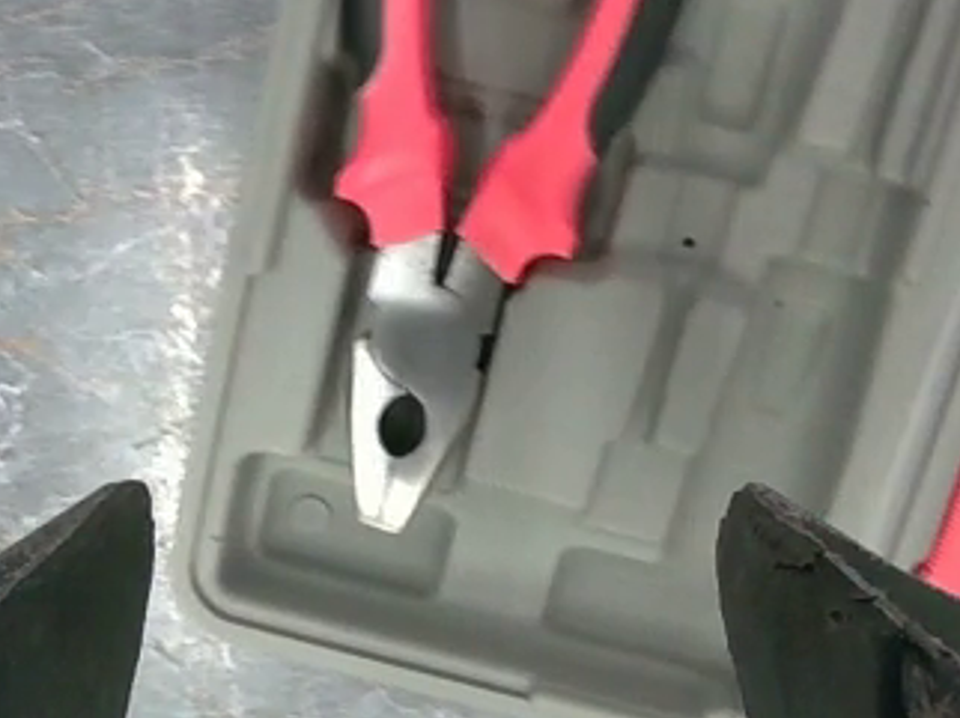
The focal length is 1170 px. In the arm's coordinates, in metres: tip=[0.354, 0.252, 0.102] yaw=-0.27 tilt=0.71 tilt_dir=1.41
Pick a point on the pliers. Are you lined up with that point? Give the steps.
Pliers: at (436, 290)
Where the gripper would land if it went straight down: (466, 408)
Gap right in the picture ≈ -0.006 m
Gap up in the picture ≈ 0.021 m
Picture right, in the arm's axes = (cos(yaw), sin(yaw)) = (cos(-0.27), sin(-0.27)) = (0.964, -0.267)
Picture up, in the arm's axes = (-sin(yaw), cos(yaw)) = (0.267, 0.964)
Move = gap right × picture right + gap up × picture up = -0.006 × (0.964, -0.267) + 0.021 × (0.267, 0.964) = (0.000, 0.022) m
New position = tip + move = (0.354, 0.252) + (0.000, 0.022) = (0.354, 0.274) m
Distance to move = √(0.000² + 0.022²) = 0.022 m
Lined up (within 0.02 m)? 0.022 ≥ 0.02, so no
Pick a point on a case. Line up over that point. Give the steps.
Case: at (794, 299)
Where the gripper would land if it went straight down: (466, 408)
Gap right in the picture ≈ 0.060 m
Gap up in the picture ≈ 0.020 m
Picture right, in the arm's axes = (cos(yaw), sin(yaw)) = (cos(-0.27), sin(-0.27)) = (0.964, -0.267)
Picture up, in the arm's axes = (-sin(yaw), cos(yaw)) = (0.267, 0.964)
Move = gap right × picture right + gap up × picture up = 0.060 × (0.964, -0.267) + 0.020 × (0.267, 0.964) = (0.063, 0.003) m
New position = tip + move = (0.354, 0.252) + (0.063, 0.003) = (0.417, 0.255) m
Distance to move = √(0.063² + 0.003²) = 0.063 m
Lined up already (within 0.02 m)? 0.063 ≥ 0.02, so no
